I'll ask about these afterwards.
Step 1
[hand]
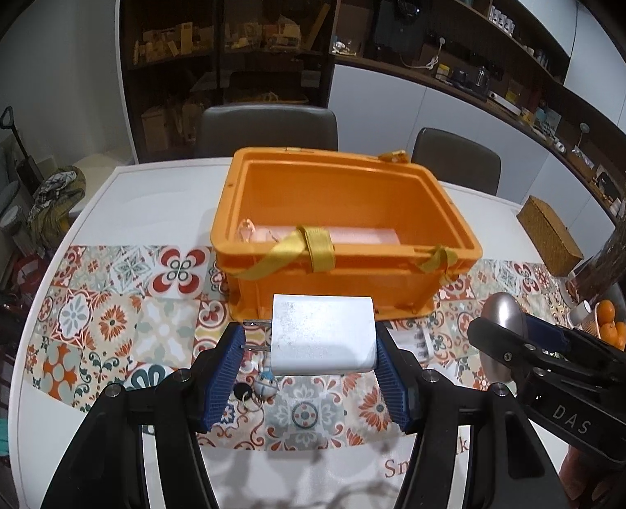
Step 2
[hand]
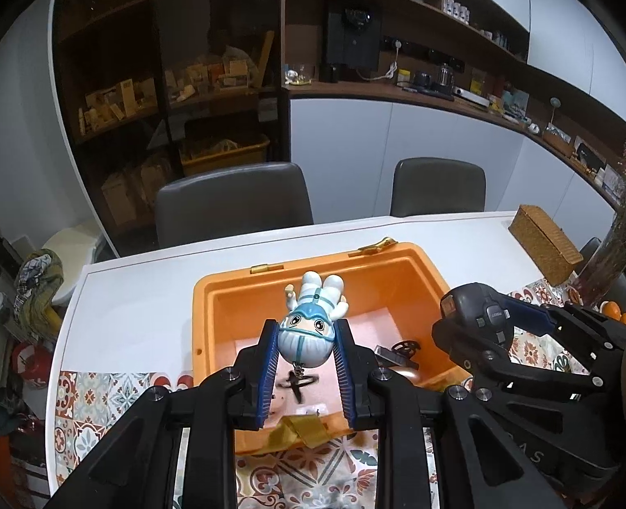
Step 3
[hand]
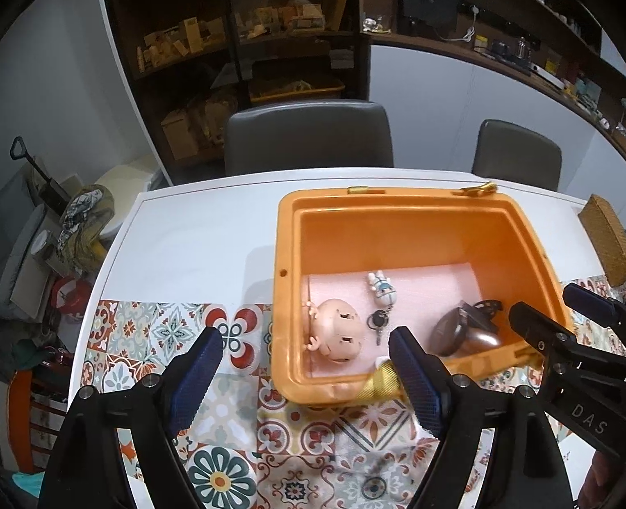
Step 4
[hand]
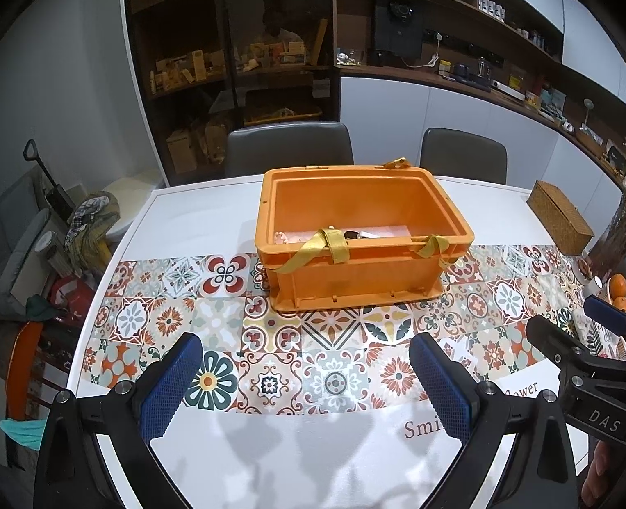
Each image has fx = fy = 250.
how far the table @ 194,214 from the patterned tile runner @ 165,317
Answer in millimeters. Approx. 283 millimeters.
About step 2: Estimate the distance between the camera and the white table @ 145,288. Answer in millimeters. Approx. 430 millimeters.
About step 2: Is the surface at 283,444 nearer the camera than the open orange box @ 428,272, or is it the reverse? The surface at 283,444.
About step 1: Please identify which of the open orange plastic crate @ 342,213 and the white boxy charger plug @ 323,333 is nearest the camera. The white boxy charger plug.
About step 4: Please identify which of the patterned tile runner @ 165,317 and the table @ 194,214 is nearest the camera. The patterned tile runner.
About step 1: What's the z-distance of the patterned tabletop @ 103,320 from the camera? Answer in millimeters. Approx. 265 millimeters.
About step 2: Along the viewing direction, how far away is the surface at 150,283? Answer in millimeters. Approx. 440 millimeters.
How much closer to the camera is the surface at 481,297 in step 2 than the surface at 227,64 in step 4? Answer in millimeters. 627 millimeters.
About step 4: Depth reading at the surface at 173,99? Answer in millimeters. Approx. 974 millimeters.
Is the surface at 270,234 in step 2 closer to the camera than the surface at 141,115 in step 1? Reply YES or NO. YES.
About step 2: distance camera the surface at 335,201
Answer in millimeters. Approx. 1019 millimeters.
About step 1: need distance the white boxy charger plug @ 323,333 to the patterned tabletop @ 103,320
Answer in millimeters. Approx. 356 millimeters.
